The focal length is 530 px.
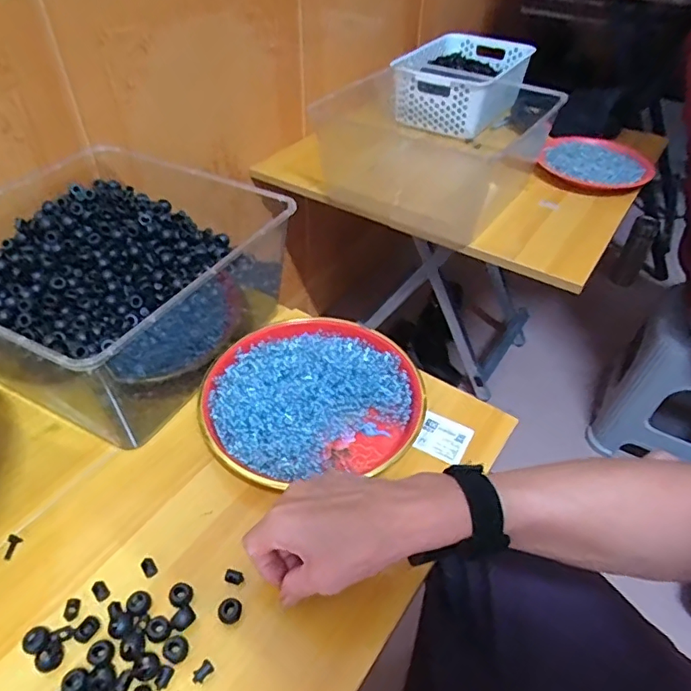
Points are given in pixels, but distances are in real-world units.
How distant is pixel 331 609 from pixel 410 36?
1021mm

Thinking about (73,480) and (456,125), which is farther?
(456,125)

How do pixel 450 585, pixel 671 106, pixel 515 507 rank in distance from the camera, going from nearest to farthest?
pixel 515 507 < pixel 450 585 < pixel 671 106

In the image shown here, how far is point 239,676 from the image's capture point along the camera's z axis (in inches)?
14.90

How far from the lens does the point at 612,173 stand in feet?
2.652

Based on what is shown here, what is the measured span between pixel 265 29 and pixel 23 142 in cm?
37.7

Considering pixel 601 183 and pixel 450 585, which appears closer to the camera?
pixel 450 585

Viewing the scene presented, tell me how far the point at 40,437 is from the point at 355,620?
1.105ft

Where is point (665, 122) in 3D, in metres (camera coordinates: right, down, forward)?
(0.755, -0.527, 1.264)

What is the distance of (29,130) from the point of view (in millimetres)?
575

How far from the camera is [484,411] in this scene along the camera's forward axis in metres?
0.559

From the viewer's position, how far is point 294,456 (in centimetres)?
48.7

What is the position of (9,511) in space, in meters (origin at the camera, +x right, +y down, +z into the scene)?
(-0.299, 0.148, 0.475)

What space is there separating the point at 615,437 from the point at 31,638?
3.186 ft

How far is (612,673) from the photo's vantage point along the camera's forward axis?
46.4cm

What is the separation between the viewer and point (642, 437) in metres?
0.965

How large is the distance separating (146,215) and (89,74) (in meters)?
0.170

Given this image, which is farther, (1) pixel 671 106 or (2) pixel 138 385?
(1) pixel 671 106

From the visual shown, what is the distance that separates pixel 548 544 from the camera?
0.363 metres

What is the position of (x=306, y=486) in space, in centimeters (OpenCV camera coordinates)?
(-2.8, 9.9, 37.7)

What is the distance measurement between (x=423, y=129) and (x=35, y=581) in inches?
34.38

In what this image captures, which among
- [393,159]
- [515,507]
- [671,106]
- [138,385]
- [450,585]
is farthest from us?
[671,106]

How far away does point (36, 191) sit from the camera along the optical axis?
593 mm
